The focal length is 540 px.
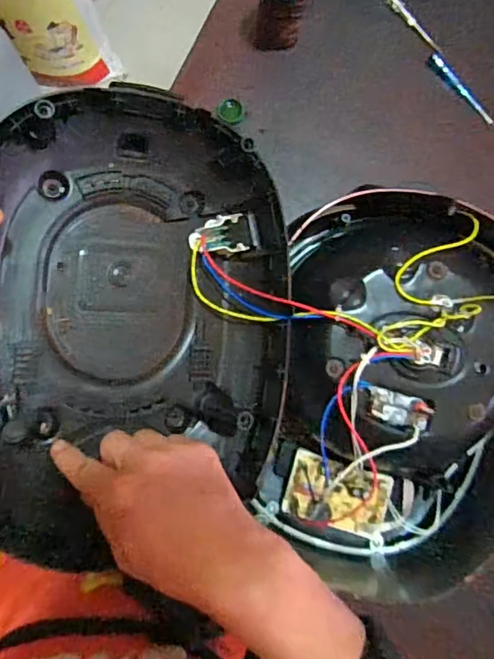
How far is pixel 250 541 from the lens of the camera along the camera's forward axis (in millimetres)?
364

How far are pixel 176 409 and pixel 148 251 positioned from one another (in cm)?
13.6

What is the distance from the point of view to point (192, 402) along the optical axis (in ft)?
1.547

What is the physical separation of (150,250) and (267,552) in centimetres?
24.6

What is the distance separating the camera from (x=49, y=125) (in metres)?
0.376

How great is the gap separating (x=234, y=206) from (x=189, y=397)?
0.169m

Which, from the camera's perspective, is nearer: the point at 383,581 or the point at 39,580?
the point at 39,580

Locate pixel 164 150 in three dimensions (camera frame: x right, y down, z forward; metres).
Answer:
(-0.071, -0.154, 0.442)

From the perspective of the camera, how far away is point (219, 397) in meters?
0.474

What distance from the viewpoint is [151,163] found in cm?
44.3

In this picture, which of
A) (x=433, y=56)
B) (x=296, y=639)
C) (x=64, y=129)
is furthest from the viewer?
(x=433, y=56)

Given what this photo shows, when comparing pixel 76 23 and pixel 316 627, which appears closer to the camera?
pixel 316 627

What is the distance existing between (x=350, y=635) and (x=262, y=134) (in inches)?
21.25

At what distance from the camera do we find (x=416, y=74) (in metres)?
0.683

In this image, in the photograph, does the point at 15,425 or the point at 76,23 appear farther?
the point at 76,23

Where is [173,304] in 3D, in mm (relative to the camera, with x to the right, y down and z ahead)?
(-64, -23, 468)

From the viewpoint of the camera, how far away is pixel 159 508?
1.209ft

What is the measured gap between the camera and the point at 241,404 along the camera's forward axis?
47.2 cm

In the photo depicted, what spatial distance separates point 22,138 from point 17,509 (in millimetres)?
260

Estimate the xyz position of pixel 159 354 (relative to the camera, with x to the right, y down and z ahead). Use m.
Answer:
(-0.075, 0.019, 0.466)

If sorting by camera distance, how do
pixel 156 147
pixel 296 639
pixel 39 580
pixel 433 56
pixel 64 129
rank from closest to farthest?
pixel 296 639 < pixel 64 129 < pixel 156 147 < pixel 39 580 < pixel 433 56

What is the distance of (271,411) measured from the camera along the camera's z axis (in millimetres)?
466

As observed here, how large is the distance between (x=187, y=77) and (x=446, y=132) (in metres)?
0.346
